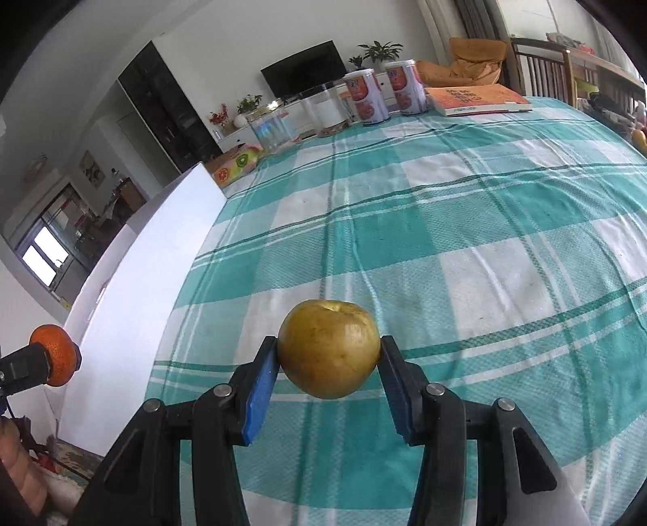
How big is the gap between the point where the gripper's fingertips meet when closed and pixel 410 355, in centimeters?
5.2

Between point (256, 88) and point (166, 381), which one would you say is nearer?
point (166, 381)

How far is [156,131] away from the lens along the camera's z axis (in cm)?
234.9

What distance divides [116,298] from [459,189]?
0.39m

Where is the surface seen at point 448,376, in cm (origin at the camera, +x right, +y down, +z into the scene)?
(7.0, 5.7, 12.4)

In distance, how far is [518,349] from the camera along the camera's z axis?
0.371 feet

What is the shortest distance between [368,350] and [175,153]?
3.76 metres

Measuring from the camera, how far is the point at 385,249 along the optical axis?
209 millimetres

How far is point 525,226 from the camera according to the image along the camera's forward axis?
0.16 metres

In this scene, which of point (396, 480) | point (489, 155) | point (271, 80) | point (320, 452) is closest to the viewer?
point (396, 480)

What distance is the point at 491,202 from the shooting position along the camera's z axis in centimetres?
19.2

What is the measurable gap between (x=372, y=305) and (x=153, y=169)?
491.6 cm

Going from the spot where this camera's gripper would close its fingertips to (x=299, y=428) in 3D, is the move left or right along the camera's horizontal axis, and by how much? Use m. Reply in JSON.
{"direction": "left", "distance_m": 0.019}

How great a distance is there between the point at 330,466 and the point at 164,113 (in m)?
3.70

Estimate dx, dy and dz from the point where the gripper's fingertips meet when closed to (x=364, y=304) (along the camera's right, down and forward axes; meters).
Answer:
(0.026, -0.017, 0.051)

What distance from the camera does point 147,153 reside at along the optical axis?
10.344 feet

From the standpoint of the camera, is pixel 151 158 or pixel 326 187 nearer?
pixel 326 187

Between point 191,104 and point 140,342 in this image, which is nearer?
point 140,342

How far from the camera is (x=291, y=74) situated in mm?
2021

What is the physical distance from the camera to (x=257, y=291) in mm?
238

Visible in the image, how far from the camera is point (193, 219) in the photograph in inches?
14.10

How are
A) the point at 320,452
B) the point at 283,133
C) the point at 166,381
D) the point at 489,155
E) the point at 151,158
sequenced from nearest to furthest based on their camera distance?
the point at 320,452 < the point at 166,381 < the point at 489,155 < the point at 283,133 < the point at 151,158

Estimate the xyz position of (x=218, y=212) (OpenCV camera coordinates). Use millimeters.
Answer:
(-204, -124, 425)

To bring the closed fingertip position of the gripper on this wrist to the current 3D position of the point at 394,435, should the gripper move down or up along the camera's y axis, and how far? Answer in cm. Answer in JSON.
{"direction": "down", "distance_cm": 5.0}

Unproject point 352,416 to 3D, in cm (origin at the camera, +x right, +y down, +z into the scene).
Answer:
(1.5, 8.2, 13.1)

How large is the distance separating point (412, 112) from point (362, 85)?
0.377 feet

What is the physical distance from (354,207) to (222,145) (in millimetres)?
3114
